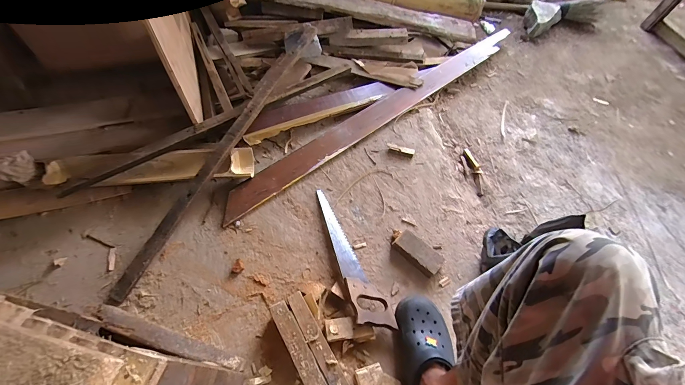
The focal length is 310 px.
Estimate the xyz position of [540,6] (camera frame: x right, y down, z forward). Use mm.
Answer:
(904, -850, 1400)

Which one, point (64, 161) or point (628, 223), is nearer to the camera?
point (64, 161)

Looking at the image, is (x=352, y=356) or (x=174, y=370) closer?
(x=174, y=370)

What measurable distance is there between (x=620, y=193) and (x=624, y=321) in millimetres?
985

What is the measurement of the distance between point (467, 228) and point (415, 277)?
22.9 cm

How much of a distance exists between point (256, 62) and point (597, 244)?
3.671 feet

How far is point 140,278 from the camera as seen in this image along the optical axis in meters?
0.75

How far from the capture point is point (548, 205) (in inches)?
38.92

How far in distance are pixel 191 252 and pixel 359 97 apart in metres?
0.73

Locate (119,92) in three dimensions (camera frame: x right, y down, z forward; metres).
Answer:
(-0.727, -0.328, 1.000)

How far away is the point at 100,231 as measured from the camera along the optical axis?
818 millimetres

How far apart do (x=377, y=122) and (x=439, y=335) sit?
0.68m

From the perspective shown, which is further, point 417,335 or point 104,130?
point 104,130

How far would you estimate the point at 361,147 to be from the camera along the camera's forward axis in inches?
40.05

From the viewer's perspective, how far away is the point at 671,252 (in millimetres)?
946

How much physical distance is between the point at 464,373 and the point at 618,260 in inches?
11.84

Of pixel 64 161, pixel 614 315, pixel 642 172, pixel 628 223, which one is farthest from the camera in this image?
pixel 642 172

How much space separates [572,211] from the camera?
0.99 m

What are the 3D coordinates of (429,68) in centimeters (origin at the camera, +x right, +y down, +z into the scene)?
(34.5, -48.8, 120.9)

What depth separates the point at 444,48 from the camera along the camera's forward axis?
1350 mm

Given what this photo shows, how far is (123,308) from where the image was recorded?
0.71 meters

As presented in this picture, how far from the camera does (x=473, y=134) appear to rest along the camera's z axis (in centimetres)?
111.8

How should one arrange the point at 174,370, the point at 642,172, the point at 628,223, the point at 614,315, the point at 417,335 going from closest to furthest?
the point at 614,315
the point at 174,370
the point at 417,335
the point at 628,223
the point at 642,172
